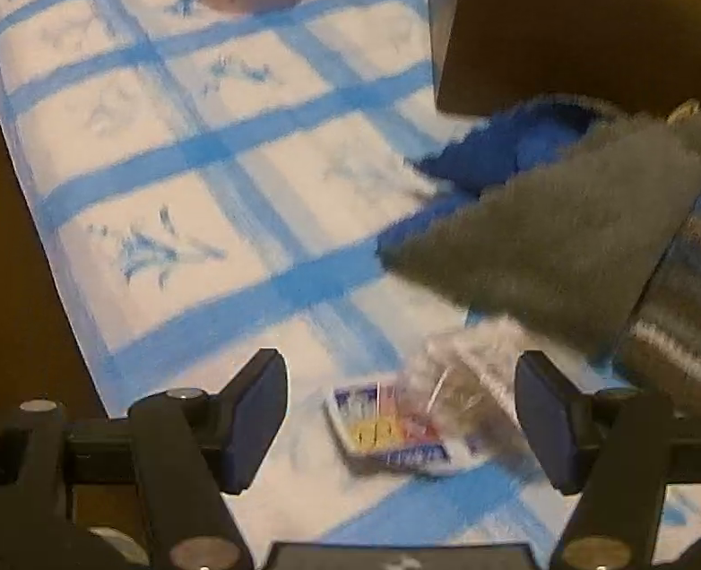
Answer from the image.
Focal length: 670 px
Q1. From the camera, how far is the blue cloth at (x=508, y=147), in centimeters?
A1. about 32.9 centimeters

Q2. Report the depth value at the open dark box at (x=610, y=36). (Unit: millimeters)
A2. about 356 millimeters

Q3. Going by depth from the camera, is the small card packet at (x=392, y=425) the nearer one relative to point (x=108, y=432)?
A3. no

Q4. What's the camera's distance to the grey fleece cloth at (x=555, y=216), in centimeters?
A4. about 30.4 centimeters

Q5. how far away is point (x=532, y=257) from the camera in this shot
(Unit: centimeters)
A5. about 30.2 centimeters

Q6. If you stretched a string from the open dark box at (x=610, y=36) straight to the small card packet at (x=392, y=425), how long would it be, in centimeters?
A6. about 26.1 centimeters

